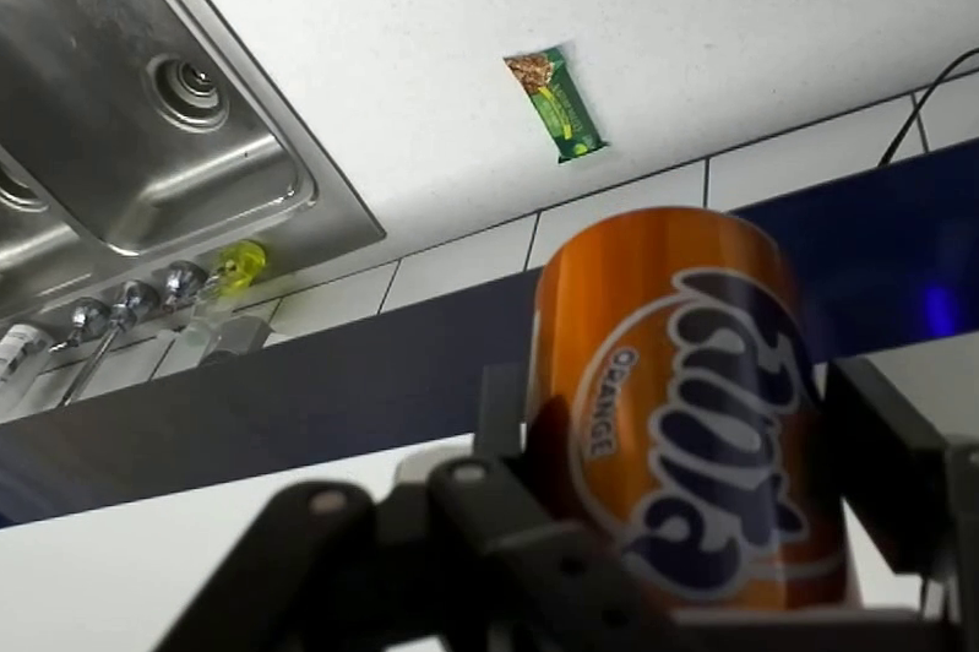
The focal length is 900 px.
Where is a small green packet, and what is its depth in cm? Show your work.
Position in the image: (538, 70)
Opposite edges: (531, 53), (582, 154)
Apparent size = √((582 - 531)² + (154 - 53)²) = 113 px
Actual size ≈ 11.8 cm
Distance = focal length · actual size / apparent size = 900 · 11.8 / 113 = 94.0 cm
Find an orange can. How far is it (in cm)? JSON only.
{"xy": [669, 395], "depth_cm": 14.0}
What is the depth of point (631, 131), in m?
0.915
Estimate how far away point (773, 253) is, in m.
0.174
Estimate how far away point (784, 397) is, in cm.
14.5
